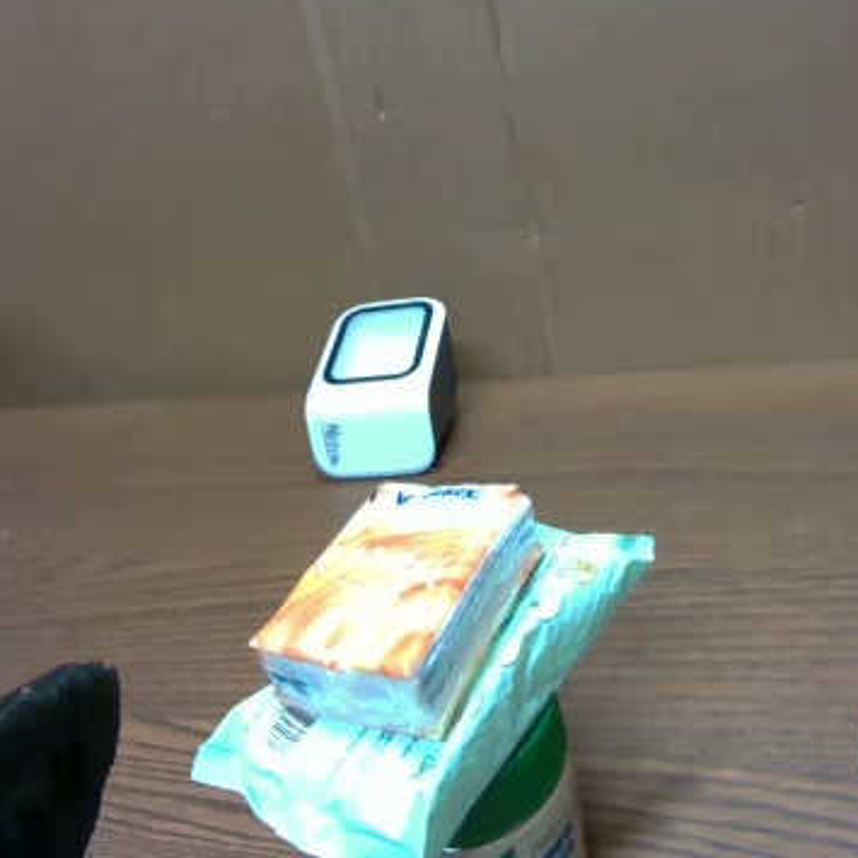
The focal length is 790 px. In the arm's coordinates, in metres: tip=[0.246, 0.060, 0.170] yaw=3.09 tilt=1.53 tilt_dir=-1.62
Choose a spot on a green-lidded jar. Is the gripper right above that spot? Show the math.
Green-lidded jar: pixel (525, 818)
Spot straight below the gripper: below the picture
Error right in the picture: about -0.012 m
Error up in the picture: about 0.073 m
Picture right, in the arm's axes = (cos(yaw), sin(yaw)) = (cos(3.09), sin(3.09)) = (-0.999, 0.052)
Picture up, in the arm's axes = (-sin(yaw), cos(yaw)) = (-0.052, -0.999)
Move = error right * picture right + error up * picture up = -0.012 * (-0.999, 0.052) + 0.073 * (-0.052, -0.999) = (0.008, -0.074) m
Target = tip + move = (0.246, 0.060) + (0.008, -0.074) = (0.254, -0.014) m
Length of the move = sqrt(0.008^2 + (-0.074)^2) = 0.074 m
Lined up (within 0.02 m)? 0.074 >= 0.02, so no
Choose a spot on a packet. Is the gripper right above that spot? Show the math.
Packet: pixel (373, 639)
Spot straight below the gripper: below the picture
Error right in the picture: about -0.039 m
Error up in the picture: about 0.078 m
Picture right, in the arm's axes = (cos(yaw), sin(yaw)) = (cos(3.09), sin(3.09)) = (-0.999, 0.052)
Picture up, in the arm's axes = (-sin(yaw), cos(yaw)) = (-0.052, -0.999)
Move = error right * picture right + error up * picture up = -0.039 * (-0.999, 0.052) + 0.078 * (-0.052, -0.999) = (0.035, -0.080) m
Target = tip + move = (0.246, 0.060) + (0.035, -0.080) = (0.281, -0.020) m
Length of the move = sqrt(0.035^2 + (-0.080)^2) = 0.087 m
Lined up (within 0.02 m)? 0.087 >= 0.02, so no
